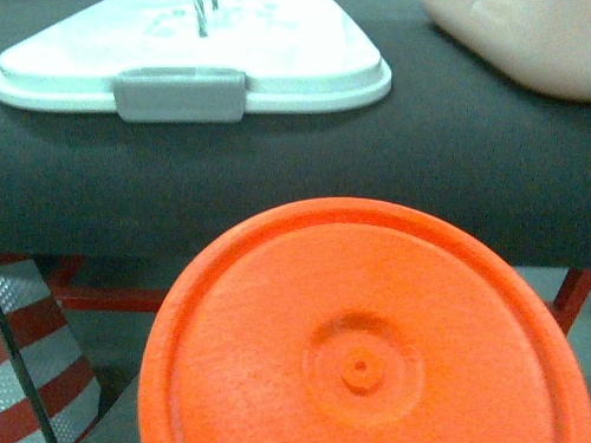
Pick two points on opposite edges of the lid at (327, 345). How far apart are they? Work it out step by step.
Actual size: about 5.7 cm
Edges: (148, 345), (567, 345)
Apparent size = 567 - 148 = 419 px
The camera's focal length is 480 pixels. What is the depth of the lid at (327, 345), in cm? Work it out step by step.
Distance from the camera = focal length * actual size / apparent size = 480 * 5.7 / 419 = 6.5 cm
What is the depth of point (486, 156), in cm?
23.5
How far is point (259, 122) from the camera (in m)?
0.246
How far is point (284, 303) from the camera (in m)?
0.065
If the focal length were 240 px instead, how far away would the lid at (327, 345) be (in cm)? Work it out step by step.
Distance from the camera = focal length * actual size / apparent size = 240 * 5.7 / 419 = 3.3 cm
